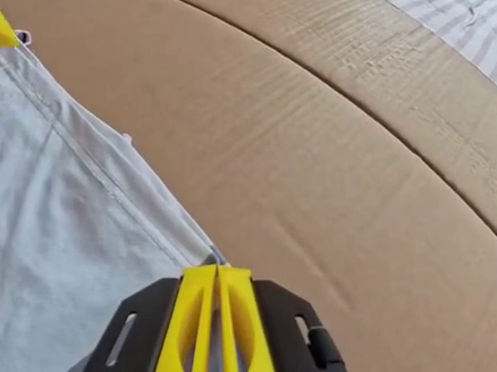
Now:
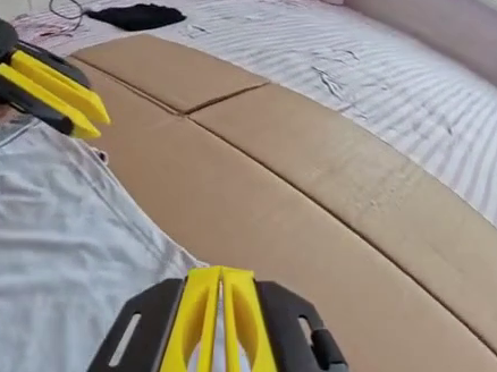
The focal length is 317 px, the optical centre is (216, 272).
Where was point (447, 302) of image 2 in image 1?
[467, 192]
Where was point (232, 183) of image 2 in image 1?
[183, 41]
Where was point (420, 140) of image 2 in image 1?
[435, 12]
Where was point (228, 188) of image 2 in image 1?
[178, 47]
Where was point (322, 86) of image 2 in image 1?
out of view
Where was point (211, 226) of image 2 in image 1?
[150, 90]
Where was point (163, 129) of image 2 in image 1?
out of view
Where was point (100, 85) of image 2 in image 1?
out of view
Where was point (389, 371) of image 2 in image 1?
[384, 276]
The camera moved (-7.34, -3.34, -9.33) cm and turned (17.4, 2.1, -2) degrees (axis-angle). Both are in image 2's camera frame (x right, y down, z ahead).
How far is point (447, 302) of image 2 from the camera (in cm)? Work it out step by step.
In image 1: (467, 192)
Lens distortion: too large to triangulate
Depth by eye ≈ 41.4 cm
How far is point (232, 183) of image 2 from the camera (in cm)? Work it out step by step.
In image 1: (183, 41)
Lens distortion: too large to triangulate
Depth by eye ≈ 50.6 cm
